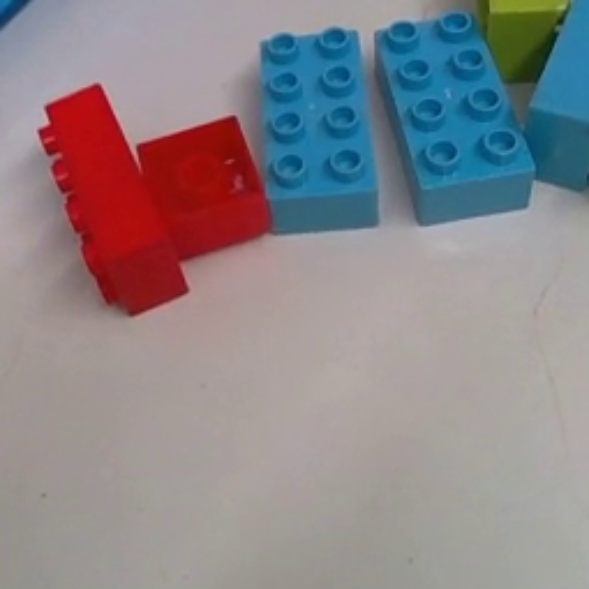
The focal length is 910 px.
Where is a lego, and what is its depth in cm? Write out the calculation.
Position in the image: (319, 125)
Edge pixels: (264, 139), (367, 125)
Apparent size = sqrt((367 - 264)^2 + (139 - 125)^2) = 104 px
Physical size ≈ 3.0 cm
Depth = focal length * physical size / apparent size = 910 * 3.0 / 104 = 26.2 cm
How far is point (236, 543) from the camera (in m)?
0.22
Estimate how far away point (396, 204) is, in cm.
27.0
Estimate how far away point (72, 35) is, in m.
0.34
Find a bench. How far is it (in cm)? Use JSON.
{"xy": [121, 550], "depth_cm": 22.6}
